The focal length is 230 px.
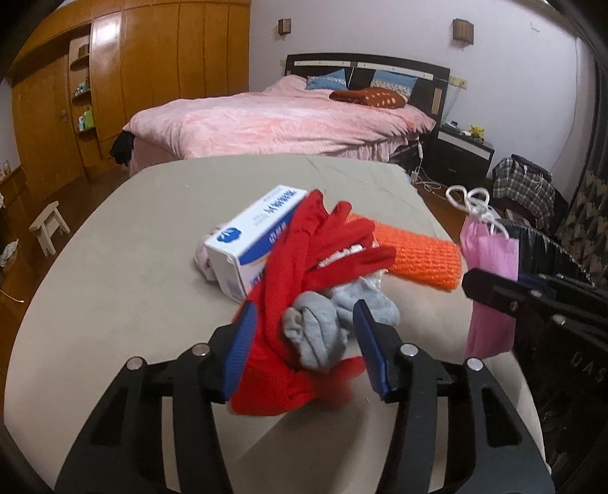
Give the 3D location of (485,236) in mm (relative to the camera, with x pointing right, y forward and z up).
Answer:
(107, 109, 8)

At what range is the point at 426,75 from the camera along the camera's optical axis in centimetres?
146.8

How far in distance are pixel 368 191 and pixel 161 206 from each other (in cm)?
31.4

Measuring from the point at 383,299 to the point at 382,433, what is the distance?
0.090m

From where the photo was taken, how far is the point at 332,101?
1359 millimetres

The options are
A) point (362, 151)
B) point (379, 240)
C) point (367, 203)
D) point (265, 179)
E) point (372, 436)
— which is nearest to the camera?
point (372, 436)

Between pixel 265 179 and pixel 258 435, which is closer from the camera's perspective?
pixel 258 435

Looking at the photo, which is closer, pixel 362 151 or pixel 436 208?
pixel 362 151

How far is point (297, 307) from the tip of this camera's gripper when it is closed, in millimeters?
7

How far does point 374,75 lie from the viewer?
1.730m

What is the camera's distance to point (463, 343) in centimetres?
15.1

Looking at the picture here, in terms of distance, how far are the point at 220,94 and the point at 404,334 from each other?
146.32 inches

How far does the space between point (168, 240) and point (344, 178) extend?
28.1 centimetres

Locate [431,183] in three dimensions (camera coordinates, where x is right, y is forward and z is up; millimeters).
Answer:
(1027, 1655, 540)

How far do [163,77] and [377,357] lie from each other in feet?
11.153

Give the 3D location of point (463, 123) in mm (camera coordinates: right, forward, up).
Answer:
(1427, 1528, 1140)

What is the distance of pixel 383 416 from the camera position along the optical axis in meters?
0.115

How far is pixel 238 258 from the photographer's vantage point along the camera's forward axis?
0.150m

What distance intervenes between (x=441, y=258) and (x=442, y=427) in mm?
158

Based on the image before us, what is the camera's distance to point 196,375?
60 mm

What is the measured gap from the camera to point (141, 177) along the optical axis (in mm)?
390

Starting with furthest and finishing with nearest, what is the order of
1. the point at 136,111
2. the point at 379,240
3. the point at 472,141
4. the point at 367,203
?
1. the point at 136,111
2. the point at 472,141
3. the point at 367,203
4. the point at 379,240

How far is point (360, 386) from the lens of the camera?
5.23 inches

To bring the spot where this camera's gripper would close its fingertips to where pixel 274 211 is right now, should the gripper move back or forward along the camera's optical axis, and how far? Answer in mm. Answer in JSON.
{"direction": "forward", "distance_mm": 57}

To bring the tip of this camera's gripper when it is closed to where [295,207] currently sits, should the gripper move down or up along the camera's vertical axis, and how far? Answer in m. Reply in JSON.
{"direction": "up", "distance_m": 0.071}

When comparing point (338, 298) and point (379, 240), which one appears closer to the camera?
point (338, 298)

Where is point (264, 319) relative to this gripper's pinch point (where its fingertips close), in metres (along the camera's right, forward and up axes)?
(-0.026, 0.012, -0.009)
